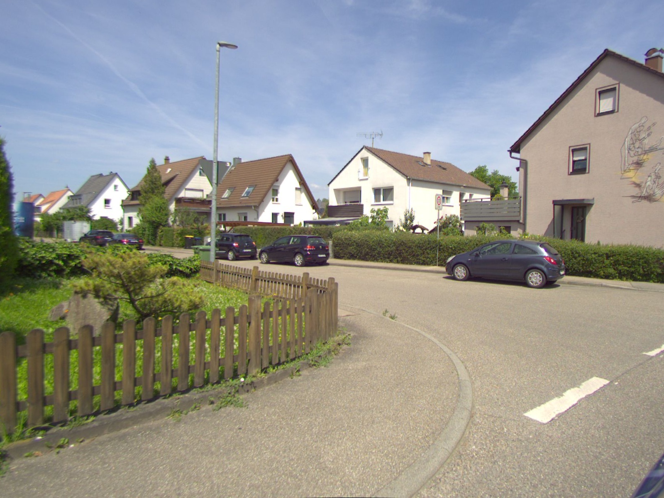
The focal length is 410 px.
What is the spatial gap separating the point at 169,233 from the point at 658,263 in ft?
110

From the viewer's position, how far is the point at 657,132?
16.4 meters

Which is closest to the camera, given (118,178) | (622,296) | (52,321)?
(52,321)

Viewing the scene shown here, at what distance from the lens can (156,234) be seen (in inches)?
1468

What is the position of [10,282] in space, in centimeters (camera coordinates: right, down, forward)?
(-609, 62, 813)

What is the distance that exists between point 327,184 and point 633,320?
31865mm

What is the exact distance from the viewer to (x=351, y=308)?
26.2ft

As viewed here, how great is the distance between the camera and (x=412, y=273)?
1643cm

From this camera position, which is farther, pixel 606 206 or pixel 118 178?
pixel 118 178

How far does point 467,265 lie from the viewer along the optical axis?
14.1 m

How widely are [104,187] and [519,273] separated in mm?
66198

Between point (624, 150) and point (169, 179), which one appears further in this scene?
point (169, 179)

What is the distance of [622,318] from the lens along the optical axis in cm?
789

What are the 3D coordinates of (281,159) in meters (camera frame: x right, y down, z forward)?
(-5.17, -8.88, 42.48)

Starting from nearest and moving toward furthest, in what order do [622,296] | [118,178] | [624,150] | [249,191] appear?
[622,296] → [624,150] → [249,191] → [118,178]

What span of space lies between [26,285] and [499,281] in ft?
42.1

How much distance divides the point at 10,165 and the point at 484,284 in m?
12.2

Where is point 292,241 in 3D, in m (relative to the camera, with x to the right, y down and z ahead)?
(-1.95, -0.37, 20.75)

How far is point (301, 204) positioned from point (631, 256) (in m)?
33.4

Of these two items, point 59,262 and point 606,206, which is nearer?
point 59,262

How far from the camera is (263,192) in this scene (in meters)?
40.3

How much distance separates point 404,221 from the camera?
31279mm

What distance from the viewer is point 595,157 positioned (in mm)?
18406
